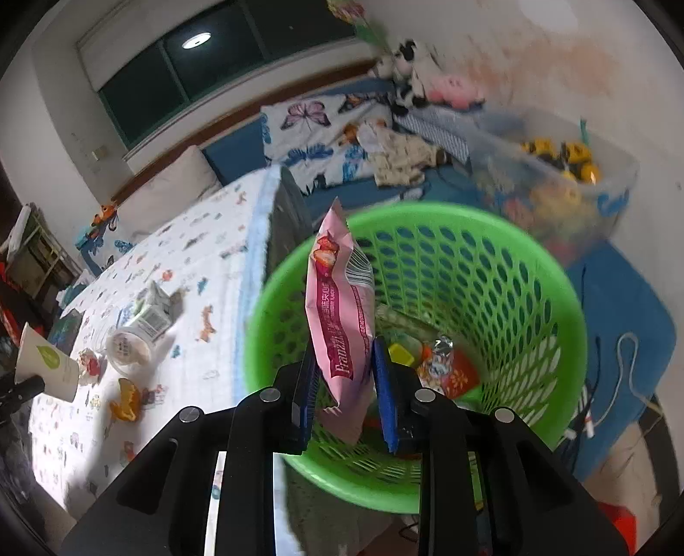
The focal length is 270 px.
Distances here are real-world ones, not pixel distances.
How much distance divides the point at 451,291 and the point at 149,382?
1.245ft

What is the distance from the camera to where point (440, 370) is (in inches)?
11.71

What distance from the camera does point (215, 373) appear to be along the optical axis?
21.4 centimetres

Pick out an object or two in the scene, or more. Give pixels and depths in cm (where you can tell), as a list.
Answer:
- green basket (554, 326): 16.1 cm
- cartoon-print bedspread (204, 240): 40.3 cm
- small crumpled wrapper (91, 365)
- red printed packet (451, 374): 29.0 cm
- milk carton (158, 300): 28.2 cm
- orange peel (126, 398)

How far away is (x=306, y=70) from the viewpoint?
143.5cm

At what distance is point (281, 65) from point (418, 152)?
133.1 cm

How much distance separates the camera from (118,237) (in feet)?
3.56

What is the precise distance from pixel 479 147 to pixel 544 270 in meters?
0.53

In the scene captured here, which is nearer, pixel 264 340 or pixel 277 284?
pixel 264 340

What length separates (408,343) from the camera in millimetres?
366

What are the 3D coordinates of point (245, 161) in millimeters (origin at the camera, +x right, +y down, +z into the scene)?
(-460, -556, 1133)

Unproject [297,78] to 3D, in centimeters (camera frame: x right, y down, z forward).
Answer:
(-31.7, -138.6, 146.3)

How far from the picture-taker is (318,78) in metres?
1.19

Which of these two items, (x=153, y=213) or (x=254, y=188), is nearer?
(x=254, y=188)

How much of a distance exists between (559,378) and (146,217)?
148.8cm

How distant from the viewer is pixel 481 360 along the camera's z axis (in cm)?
29.7

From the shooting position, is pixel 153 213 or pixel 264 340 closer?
pixel 264 340

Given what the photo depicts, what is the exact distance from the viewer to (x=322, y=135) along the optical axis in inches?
39.95
